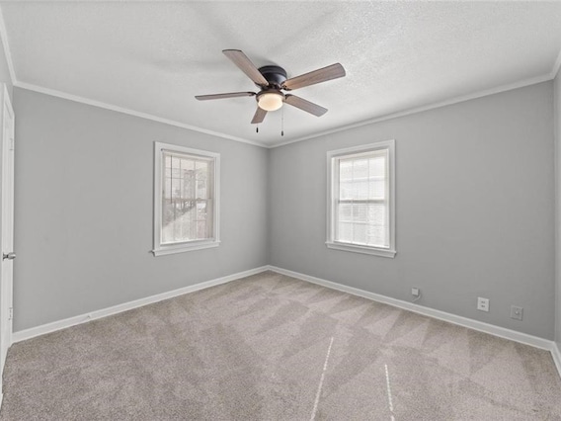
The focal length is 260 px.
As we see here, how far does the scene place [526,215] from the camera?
2508 millimetres

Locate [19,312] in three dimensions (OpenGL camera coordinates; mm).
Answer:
(-2528, -987, -2496)

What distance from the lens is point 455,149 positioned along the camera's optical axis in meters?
2.92

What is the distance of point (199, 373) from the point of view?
2.04 metres

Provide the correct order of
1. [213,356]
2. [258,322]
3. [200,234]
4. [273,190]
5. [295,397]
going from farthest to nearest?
[273,190] > [200,234] > [258,322] > [213,356] > [295,397]

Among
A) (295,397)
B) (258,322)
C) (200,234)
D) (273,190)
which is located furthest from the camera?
(273,190)

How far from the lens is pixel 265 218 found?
16.7 feet

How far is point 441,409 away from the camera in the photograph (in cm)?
170

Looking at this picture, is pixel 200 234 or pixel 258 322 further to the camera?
pixel 200 234

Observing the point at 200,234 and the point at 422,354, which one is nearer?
the point at 422,354

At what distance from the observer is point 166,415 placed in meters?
1.63

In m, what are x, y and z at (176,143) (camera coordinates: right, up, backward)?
(-1.50, 0.96, -3.73)

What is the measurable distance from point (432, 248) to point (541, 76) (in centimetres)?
189

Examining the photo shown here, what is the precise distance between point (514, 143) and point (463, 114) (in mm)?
569

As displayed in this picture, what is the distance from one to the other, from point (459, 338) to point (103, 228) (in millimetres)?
4020

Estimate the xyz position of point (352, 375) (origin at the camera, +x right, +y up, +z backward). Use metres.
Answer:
(0.55, -1.27, -2.03)

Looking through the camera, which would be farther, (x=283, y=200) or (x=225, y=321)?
(x=283, y=200)

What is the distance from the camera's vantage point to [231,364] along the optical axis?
2148 millimetres

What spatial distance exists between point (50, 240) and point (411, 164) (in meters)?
4.15

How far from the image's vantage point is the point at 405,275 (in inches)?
131

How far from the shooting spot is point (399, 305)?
3350 millimetres

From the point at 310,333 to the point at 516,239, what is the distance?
221cm

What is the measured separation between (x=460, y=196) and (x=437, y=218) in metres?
0.35
